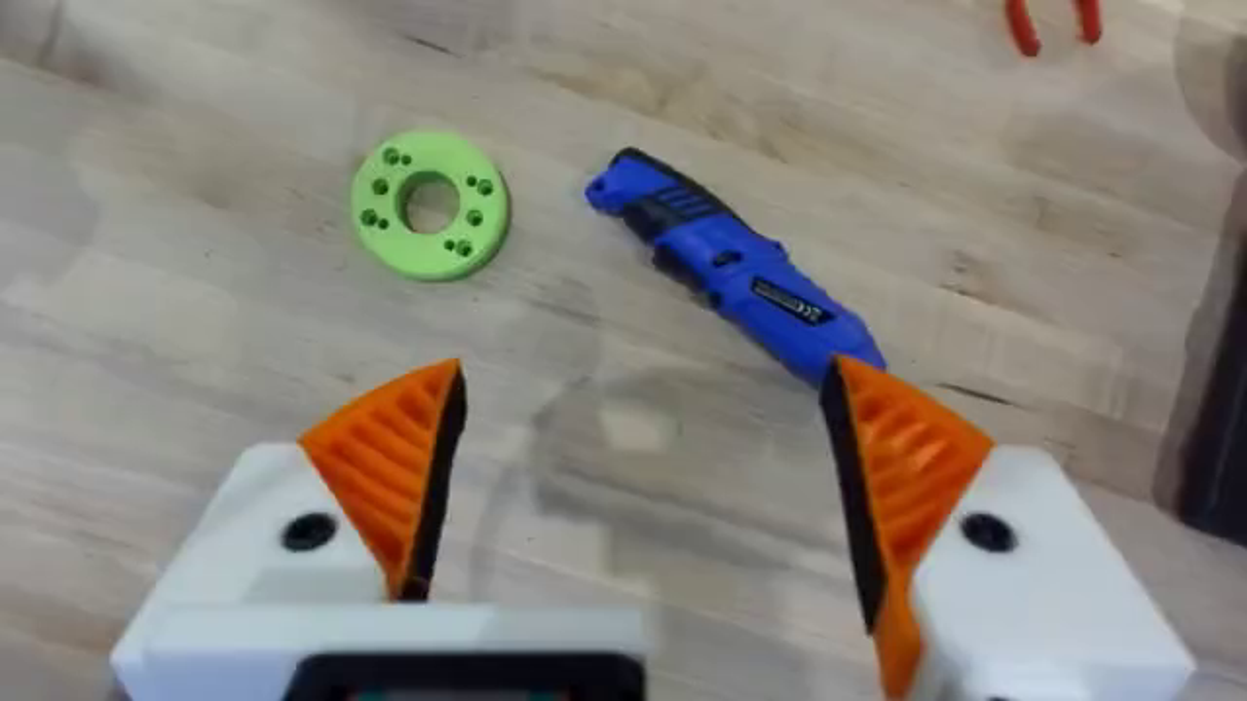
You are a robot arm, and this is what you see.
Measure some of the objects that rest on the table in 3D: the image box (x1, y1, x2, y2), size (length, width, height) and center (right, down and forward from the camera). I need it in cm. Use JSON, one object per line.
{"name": "green plastic ring", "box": [351, 132, 509, 280], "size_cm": [8.7, 8.7, 2.2], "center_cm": [-11.4, -8.4, 42.5]}

